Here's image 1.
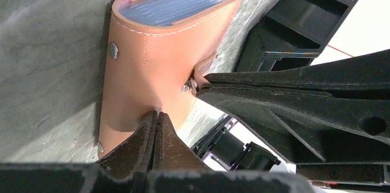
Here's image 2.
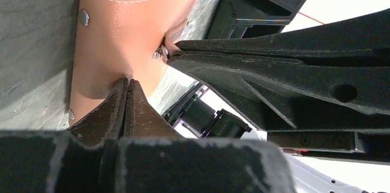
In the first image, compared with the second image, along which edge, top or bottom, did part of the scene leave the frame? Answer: bottom
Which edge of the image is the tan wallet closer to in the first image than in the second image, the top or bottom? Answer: bottom
